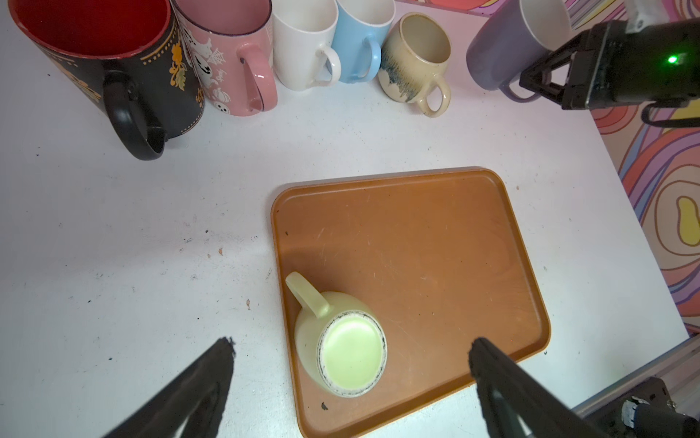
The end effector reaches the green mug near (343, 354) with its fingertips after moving 1 centimetre left, 9 centimetres down and 6 centimetres forward.
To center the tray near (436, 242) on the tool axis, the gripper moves 12 centimetres right and 11 centimetres down.
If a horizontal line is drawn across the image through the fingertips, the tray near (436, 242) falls above it.
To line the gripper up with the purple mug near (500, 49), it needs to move 19 centimetres right.
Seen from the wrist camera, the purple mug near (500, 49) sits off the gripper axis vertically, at 12 centimetres up.
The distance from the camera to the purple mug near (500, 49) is 31 centimetres.
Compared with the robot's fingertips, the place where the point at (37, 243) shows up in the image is higher.
